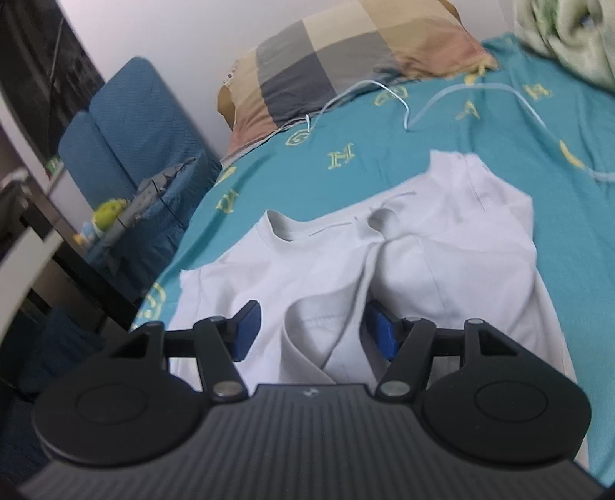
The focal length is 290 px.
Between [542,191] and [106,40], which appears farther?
[106,40]

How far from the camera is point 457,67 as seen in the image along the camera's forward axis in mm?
481

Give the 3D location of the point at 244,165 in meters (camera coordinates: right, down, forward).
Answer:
(-0.149, -0.163, 0.597)

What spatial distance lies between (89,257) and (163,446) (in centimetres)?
113.3

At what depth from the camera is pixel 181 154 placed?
103.2cm

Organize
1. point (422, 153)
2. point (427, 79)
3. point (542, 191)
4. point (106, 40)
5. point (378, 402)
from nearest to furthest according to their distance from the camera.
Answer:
point (378, 402)
point (542, 191)
point (422, 153)
point (427, 79)
point (106, 40)

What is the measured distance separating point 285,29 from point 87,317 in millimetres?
1463

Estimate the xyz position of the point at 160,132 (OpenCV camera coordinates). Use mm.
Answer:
(-608, -432, 973)

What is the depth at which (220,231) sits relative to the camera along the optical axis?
41.3cm

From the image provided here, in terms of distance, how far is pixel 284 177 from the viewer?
0.436 m

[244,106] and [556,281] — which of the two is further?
[244,106]

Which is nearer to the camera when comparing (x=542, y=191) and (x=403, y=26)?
(x=542, y=191)

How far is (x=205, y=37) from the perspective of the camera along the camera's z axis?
2.583ft

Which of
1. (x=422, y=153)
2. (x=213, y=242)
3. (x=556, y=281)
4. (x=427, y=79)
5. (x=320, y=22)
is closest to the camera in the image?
(x=556, y=281)

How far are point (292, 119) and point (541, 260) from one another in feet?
1.998

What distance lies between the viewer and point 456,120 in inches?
12.83

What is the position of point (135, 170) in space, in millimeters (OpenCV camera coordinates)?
(-757, -300, 1024)

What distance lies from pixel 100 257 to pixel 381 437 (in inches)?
41.75

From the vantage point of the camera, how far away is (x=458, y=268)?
126 mm

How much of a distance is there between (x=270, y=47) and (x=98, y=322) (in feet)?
4.690

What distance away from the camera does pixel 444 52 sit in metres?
0.504

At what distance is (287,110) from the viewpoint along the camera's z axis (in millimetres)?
648

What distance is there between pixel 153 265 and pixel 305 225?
2.590ft
